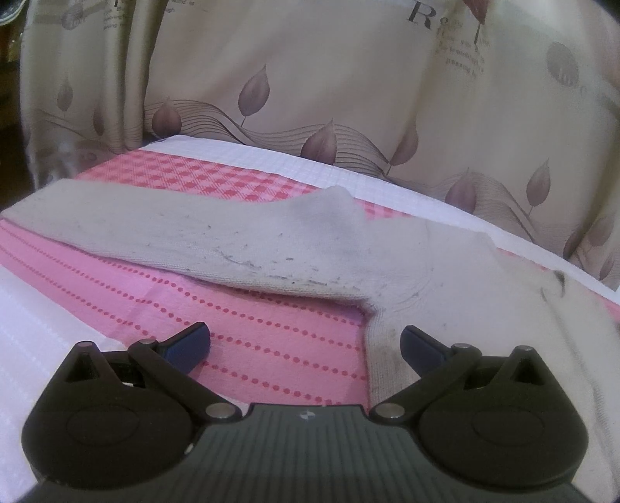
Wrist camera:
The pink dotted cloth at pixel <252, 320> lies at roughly 169mm from the camera.
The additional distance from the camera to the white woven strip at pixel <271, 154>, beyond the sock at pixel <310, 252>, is 215mm.
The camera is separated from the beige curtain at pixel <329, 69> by 373mm.
